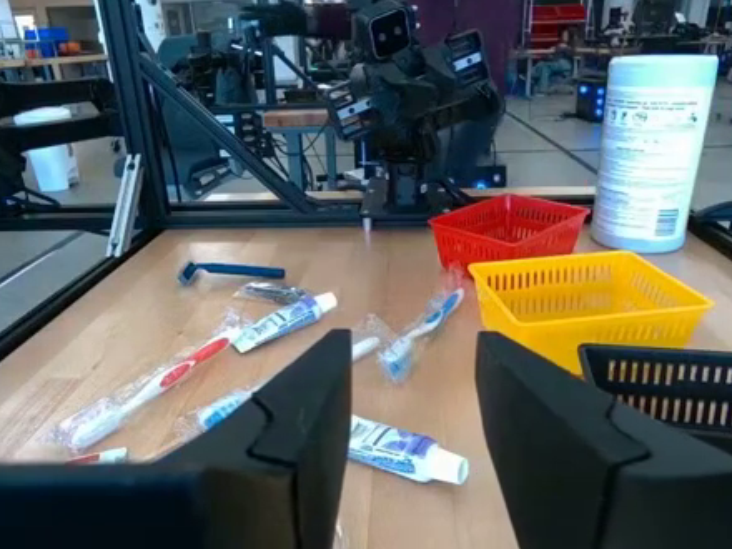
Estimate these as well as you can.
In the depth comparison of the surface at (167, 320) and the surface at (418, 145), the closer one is the surface at (167, 320).
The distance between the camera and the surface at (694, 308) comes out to thirty-seven centimetres.
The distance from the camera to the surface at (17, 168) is seventy-six centimetres.
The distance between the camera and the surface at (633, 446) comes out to six centimetres.
